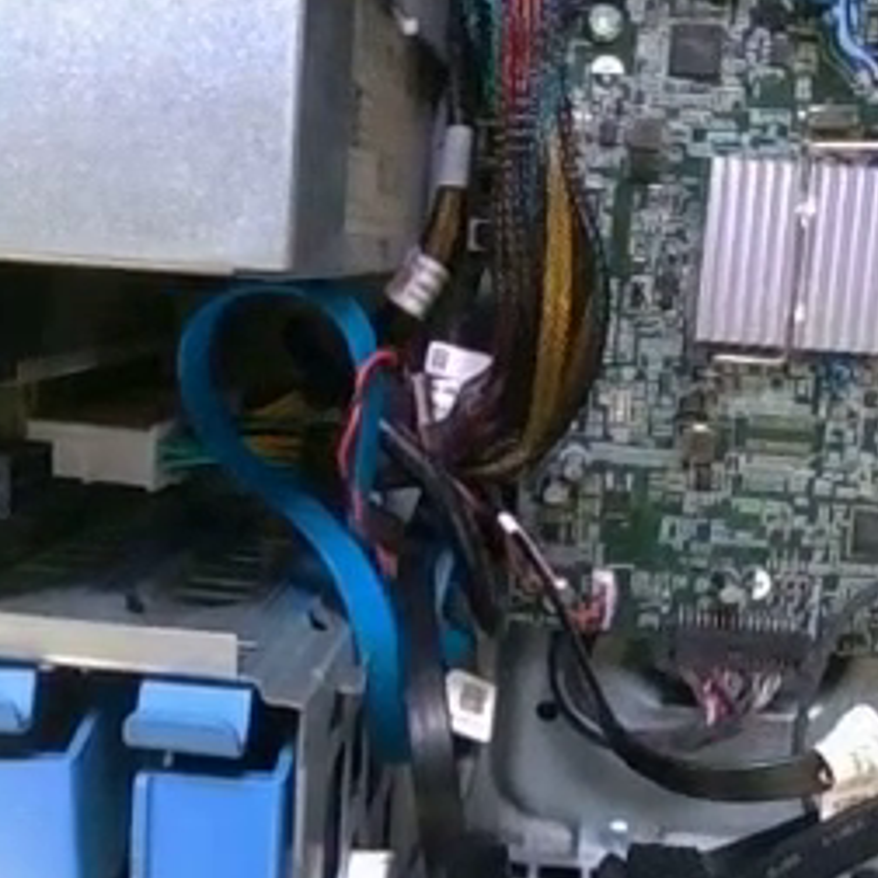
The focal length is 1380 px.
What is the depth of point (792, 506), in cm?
31.9
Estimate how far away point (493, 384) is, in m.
0.260
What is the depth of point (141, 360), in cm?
26.7
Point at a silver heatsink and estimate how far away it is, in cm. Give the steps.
Location: (803, 238)
Edge pixels: (803, 158), (803, 353)
Apparent size = 353 - 158 = 195 px
Actual size ≈ 4.2 cm
Distance = focal length × actual size / apparent size = 1380 × 4.2 / 195 = 29.7 cm
